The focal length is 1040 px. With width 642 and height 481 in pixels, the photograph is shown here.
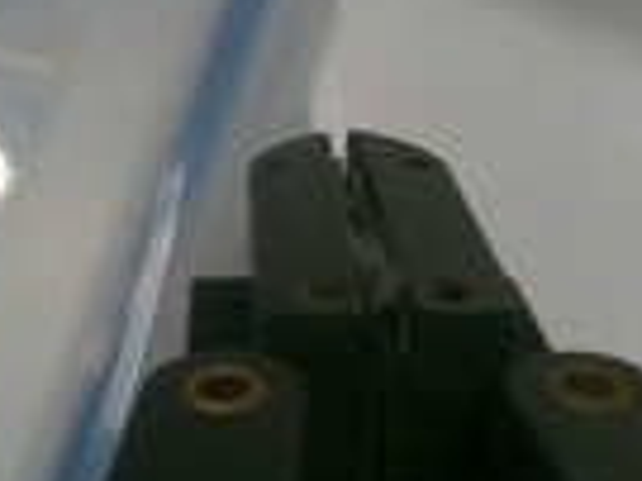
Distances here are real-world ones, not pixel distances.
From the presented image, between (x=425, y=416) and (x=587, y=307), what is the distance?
0.09 metres

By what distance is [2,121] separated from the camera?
11.0 centimetres

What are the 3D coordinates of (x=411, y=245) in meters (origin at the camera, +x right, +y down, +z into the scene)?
(0.007, 0.000, 0.086)

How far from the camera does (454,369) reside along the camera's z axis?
7.8 cm

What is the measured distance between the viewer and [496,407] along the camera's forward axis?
2.87 inches

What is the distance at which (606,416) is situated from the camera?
0.229 ft

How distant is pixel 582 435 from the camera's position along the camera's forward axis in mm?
67

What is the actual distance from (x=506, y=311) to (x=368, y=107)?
10.7cm

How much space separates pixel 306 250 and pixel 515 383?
2.2cm

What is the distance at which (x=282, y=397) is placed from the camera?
7.1cm

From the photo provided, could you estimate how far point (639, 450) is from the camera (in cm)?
6.6

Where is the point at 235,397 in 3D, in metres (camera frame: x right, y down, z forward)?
(-0.006, 0.011, 0.073)

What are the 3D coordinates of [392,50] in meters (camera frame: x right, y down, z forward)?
(0.012, -0.034, 0.185)

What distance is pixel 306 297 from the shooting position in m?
0.08

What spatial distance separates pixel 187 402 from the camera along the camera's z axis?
0.231 ft

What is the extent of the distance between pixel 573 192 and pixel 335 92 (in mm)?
44
